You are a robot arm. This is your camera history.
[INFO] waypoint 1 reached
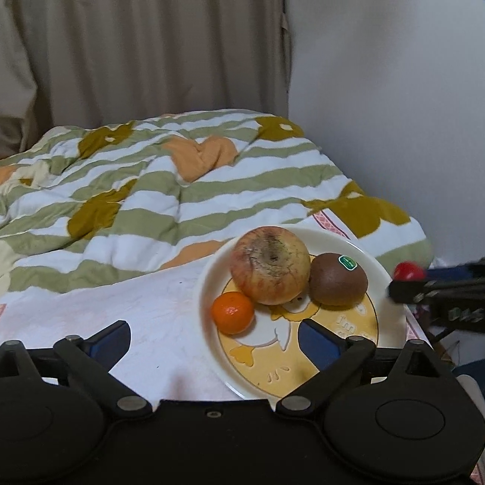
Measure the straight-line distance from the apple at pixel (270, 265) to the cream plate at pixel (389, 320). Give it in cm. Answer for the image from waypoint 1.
13.6
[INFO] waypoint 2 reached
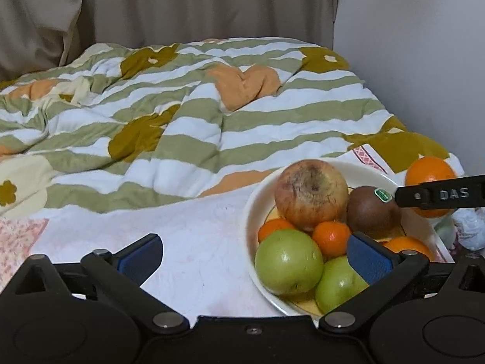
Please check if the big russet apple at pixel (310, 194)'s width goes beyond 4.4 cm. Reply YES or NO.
YES
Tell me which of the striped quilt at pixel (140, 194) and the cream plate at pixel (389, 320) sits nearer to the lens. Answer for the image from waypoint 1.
cream plate
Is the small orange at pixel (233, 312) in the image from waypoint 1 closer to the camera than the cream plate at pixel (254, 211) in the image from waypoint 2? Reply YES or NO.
YES
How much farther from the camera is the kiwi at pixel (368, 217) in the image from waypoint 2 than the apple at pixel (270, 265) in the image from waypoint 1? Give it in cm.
4.7
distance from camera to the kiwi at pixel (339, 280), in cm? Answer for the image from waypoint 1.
24.1
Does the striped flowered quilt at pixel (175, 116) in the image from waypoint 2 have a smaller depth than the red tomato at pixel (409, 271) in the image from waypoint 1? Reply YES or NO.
NO
